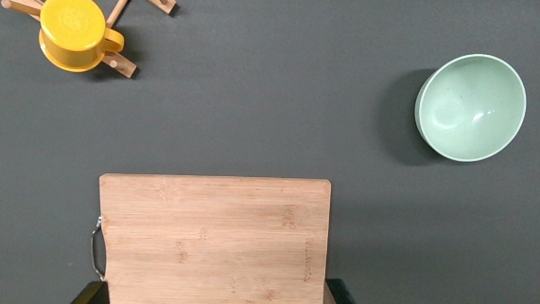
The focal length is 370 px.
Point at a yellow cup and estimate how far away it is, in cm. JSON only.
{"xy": [75, 37], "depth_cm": 40.0}
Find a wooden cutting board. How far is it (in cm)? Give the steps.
Position in the image: (210, 253)
Edge pixels: (106, 250), (325, 256)
Apparent size = √((325 − 106)² + (256 − 250)²) = 219 px
Physical size ≈ 32.3 cm
Depth = focal length × physical size ÷ apparent size = 370 × 32.3 ÷ 219 = 54.6 cm
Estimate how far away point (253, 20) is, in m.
0.49
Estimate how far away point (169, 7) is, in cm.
48.0
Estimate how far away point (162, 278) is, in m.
0.55
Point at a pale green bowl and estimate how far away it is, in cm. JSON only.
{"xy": [470, 106], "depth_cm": 50.2}
